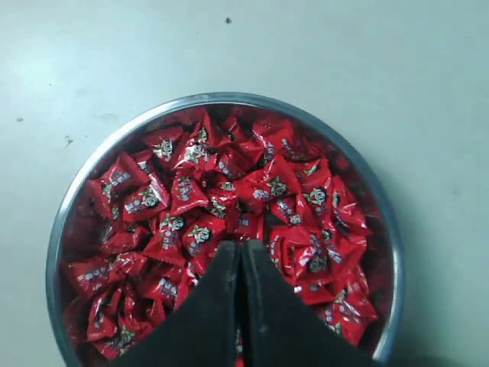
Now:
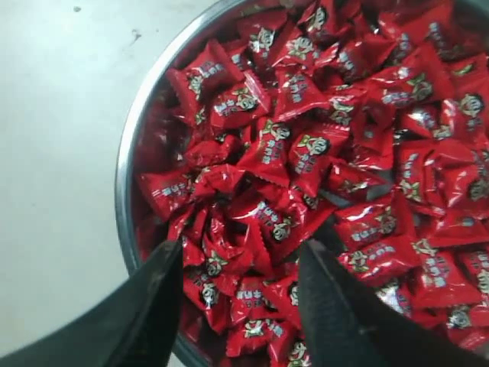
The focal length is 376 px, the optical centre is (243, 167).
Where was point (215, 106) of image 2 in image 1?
[126, 205]
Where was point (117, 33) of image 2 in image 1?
[53, 139]
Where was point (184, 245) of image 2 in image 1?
[101, 321]
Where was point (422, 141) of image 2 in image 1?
[282, 226]
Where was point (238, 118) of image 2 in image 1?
[144, 213]
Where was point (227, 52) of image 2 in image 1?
[135, 161]
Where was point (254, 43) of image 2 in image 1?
[159, 151]
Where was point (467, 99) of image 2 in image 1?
[315, 192]
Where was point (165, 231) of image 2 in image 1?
[88, 308]
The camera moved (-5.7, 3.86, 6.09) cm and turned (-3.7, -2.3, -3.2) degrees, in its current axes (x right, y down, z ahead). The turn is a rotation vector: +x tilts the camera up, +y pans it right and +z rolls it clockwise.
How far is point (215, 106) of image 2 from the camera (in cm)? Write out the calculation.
Same point in image 1: (126, 205)
Lens distortion: small
With the camera's turn undone = (126, 205) rotated by (3.7, 2.3, 3.2) degrees = (142, 174)
Disparity in x = 142 - 215 = -73 px
Pixels from centre = 142 - 243 = -101 px
Depth = (focal length * move right - pixels from centre * move ahead) / disparity = (376 * (-5.7) - (-101) * 6.09) / (-73) = (-2143.2 - (-615.09)) / (-73) = -1528.11 / (-73) = 20.9 cm
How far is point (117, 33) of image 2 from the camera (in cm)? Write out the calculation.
Same point in image 1: (53, 139)
Lens distortion: small
With the camera's turn undone = (53, 139) rotated by (3.7, 2.3, 3.2) degrees = (73, 105)
Disparity in y = 105 - 33 = 72 px
Pixels from centre = 105 - 167 = -62 px
Depth = (focal length * move down - pixels from centre * move ahead) / disparity = (376 * 3.86 - (-62) * 6.09) / 72 = (1451.36 - (-377.58)) / 72 = 1828.94 / 72 = 25.4 cm
